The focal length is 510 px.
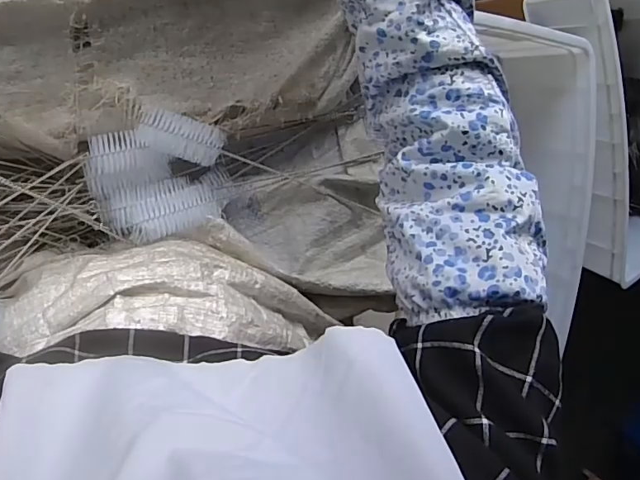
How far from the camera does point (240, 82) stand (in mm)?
441

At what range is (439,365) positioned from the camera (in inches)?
9.51

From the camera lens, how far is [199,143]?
0.408m

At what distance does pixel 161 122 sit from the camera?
392mm

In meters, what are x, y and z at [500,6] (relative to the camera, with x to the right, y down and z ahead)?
(0.414, -0.463, 0.946)

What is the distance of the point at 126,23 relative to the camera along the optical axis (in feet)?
1.243

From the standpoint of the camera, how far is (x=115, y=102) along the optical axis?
1.288ft

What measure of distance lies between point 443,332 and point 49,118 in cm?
34.9

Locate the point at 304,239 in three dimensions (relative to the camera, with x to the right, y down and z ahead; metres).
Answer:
(-0.015, 0.000, 0.482)

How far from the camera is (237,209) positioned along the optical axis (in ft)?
1.580

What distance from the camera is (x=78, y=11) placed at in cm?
34.7

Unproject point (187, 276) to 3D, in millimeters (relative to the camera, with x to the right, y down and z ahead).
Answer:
(-98, 27, 370)

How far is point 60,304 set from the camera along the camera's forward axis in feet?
1.120
